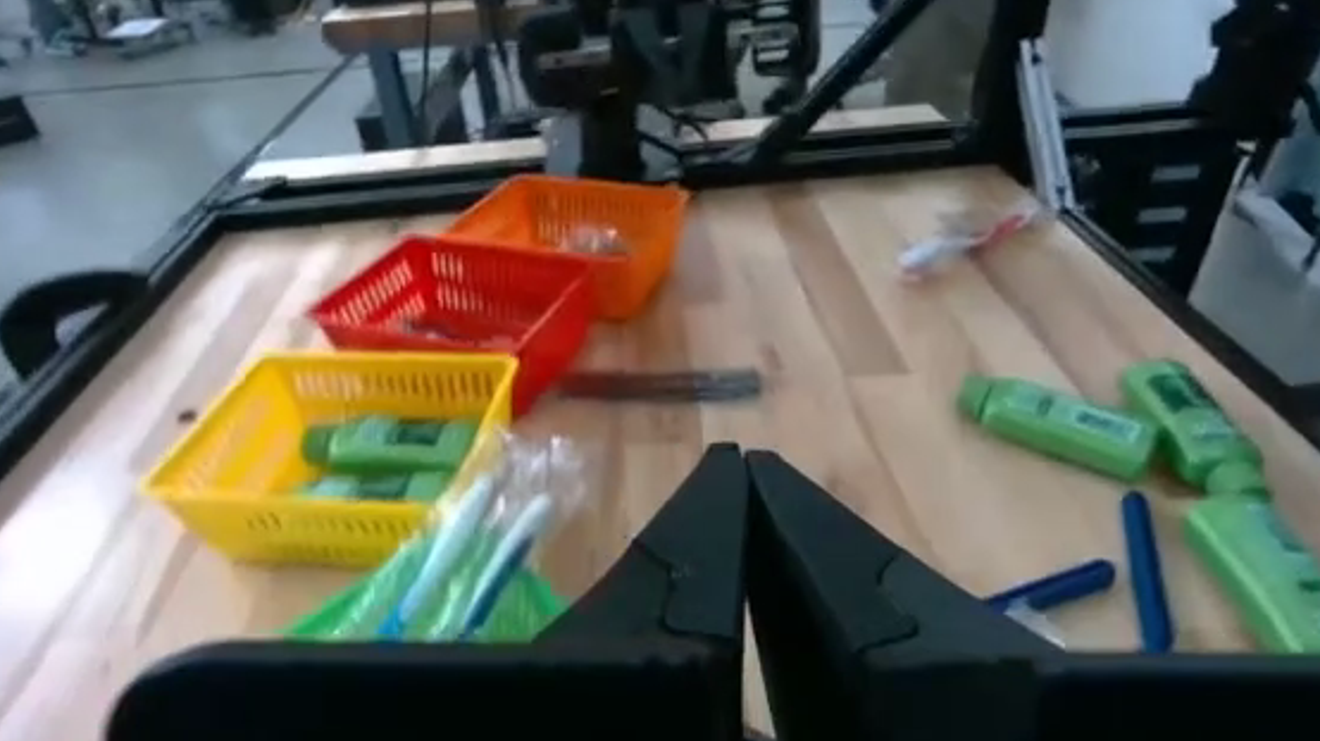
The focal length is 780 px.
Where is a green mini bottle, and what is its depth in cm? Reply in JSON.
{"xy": [1075, 430], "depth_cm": 40.0}
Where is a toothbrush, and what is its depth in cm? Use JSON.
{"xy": [461, 525], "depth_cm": 30.1}
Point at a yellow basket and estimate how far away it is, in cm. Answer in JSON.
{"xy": [222, 503], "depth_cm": 35.2}
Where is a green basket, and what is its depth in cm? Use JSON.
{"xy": [530, 606], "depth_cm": 30.2}
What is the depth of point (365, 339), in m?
0.468
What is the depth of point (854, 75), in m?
0.705
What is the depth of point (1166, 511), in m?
0.382
